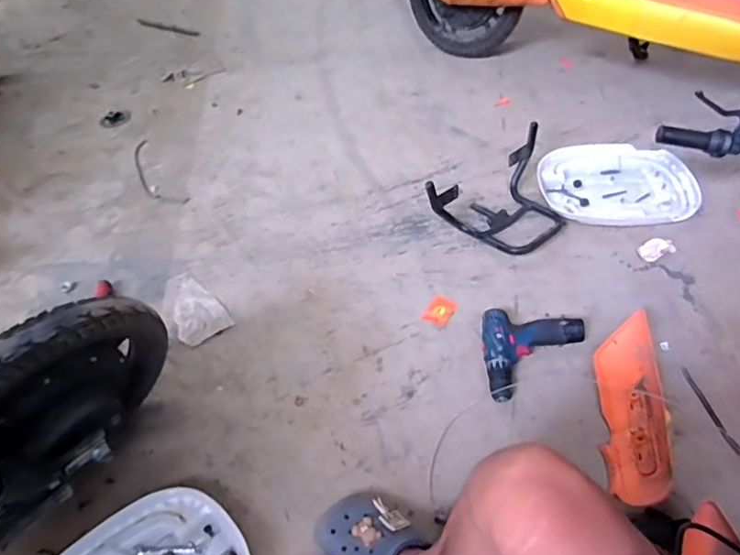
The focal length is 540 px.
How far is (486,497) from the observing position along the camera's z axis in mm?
414

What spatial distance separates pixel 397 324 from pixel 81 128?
115.3cm

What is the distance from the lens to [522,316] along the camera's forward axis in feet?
3.462

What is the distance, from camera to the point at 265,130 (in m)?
1.547

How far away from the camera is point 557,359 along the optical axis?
3.202 ft

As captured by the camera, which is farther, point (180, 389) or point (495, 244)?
point (495, 244)

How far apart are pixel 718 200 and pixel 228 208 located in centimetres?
114.8

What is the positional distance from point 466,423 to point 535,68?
3.956 feet

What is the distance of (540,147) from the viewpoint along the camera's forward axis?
1.374 meters

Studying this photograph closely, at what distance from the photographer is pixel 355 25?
6.255 ft

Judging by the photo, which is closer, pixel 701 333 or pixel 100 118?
pixel 701 333

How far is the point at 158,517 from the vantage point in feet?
2.754

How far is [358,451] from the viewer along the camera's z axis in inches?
35.53

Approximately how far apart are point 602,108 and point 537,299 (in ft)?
2.404

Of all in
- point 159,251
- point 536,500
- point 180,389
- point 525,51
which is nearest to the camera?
point 536,500

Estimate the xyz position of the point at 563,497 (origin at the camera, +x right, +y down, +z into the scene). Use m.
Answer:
(0.146, 0.165, 0.386)

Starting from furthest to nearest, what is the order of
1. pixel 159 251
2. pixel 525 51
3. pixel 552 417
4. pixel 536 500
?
pixel 525 51 → pixel 159 251 → pixel 552 417 → pixel 536 500

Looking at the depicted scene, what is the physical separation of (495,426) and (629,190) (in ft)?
2.269

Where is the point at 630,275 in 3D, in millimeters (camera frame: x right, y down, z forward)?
(547, -4, 1096)

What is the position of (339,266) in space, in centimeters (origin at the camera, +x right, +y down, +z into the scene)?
(-6.0, -2.0, 119.1)

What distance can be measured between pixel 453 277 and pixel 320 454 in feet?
1.511

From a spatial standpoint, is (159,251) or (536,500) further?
(159,251)

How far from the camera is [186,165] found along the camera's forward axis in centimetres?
148.1
